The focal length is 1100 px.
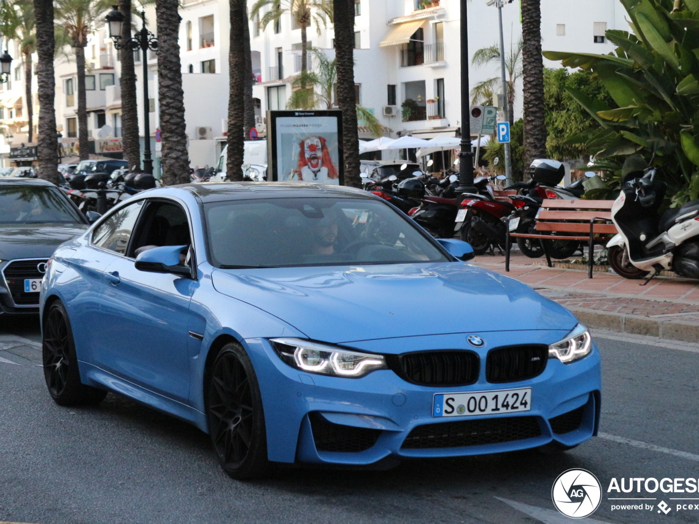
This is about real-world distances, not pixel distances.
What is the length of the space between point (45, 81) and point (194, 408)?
92.3 ft

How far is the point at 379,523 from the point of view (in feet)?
14.8

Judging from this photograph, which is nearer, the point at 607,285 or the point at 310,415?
the point at 310,415

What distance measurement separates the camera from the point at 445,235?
18.6 m

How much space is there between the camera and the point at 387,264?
19.4 feet

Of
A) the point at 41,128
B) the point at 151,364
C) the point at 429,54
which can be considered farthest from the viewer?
the point at 429,54

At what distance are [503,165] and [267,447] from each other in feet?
135

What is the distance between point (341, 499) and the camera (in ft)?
16.0

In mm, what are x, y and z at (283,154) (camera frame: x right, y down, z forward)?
(-1204, -1964, 20235)

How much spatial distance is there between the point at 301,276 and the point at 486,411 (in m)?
1.27

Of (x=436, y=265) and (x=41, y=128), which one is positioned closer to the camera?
(x=436, y=265)

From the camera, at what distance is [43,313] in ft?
24.7

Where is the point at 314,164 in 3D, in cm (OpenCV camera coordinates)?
(-65, -181, 2045)

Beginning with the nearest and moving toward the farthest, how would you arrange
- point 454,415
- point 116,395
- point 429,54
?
point 454,415 < point 116,395 < point 429,54

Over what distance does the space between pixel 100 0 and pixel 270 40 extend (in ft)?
35.8

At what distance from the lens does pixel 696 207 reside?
1203 cm

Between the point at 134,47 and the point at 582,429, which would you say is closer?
the point at 582,429

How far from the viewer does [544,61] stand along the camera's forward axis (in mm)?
66178

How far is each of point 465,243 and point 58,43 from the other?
76265 millimetres

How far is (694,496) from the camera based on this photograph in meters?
4.96

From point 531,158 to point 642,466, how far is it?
16.2 metres

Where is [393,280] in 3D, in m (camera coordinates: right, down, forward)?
(0.22, 0.09, 5.44)

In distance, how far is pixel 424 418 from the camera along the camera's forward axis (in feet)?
15.3
